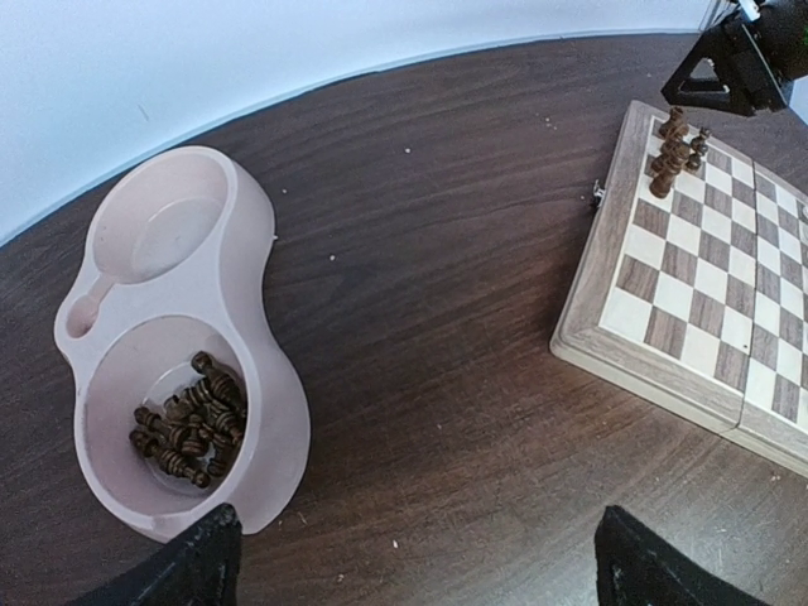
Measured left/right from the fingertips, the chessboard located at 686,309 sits 186mm right.
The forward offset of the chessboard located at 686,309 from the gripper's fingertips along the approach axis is 174mm.
